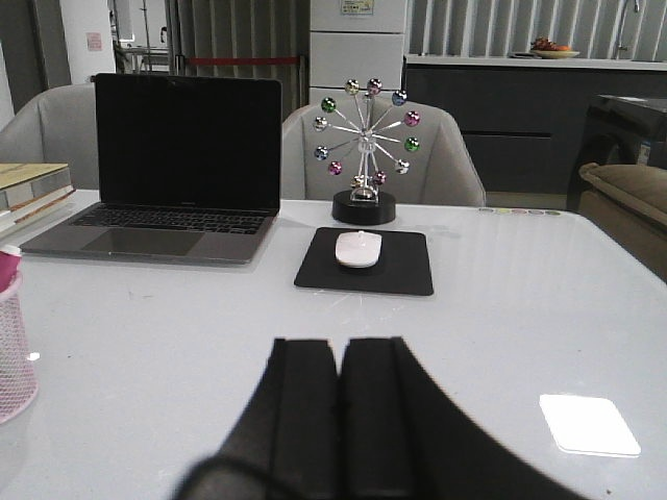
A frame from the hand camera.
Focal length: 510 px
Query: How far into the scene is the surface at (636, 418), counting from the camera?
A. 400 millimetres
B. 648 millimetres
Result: A
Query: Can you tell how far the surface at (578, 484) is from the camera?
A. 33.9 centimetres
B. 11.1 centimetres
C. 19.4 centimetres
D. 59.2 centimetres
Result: A
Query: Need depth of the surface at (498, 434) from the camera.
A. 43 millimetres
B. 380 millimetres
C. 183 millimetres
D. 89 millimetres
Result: B
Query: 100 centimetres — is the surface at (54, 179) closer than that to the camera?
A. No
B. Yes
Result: B
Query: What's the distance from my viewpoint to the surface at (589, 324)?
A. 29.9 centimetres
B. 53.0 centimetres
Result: B
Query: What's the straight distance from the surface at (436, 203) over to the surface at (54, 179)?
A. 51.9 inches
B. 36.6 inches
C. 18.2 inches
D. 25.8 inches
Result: D
